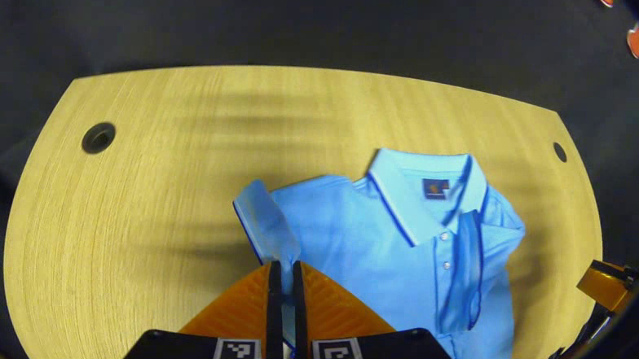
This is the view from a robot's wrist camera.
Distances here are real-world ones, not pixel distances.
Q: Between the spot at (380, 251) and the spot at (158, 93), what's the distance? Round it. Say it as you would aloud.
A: thirty-eight centimetres
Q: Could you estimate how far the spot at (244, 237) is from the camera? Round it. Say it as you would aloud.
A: twenty-four centimetres
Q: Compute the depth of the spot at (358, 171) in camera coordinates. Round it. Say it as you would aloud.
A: thirty centimetres
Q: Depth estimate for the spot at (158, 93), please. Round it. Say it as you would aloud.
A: thirty-one centimetres
